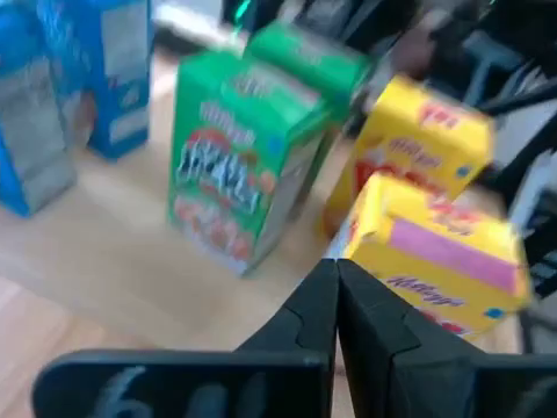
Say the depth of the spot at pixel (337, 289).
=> 8.3 centimeters
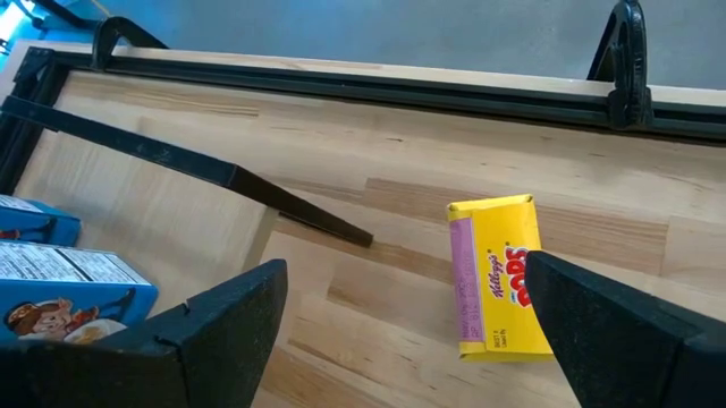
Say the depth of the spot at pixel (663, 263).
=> 24.9 centimeters
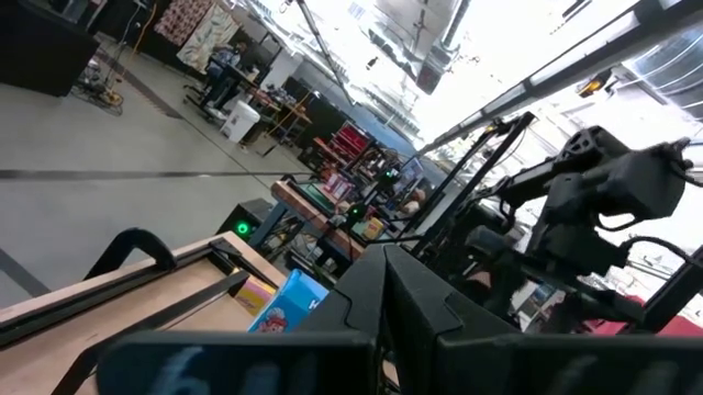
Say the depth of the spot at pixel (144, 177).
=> 283.1 centimeters
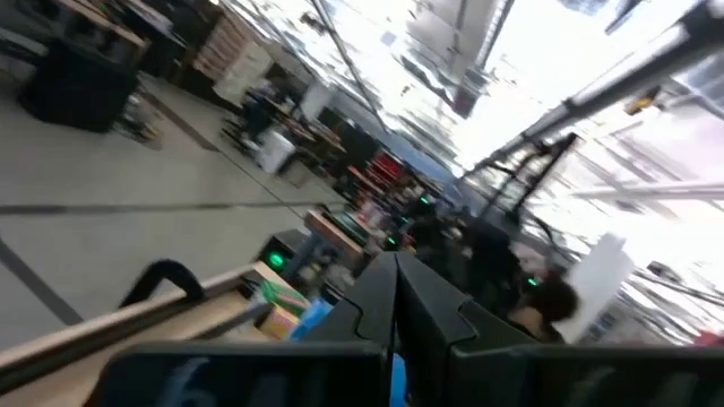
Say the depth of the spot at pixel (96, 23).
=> 305.6 centimeters
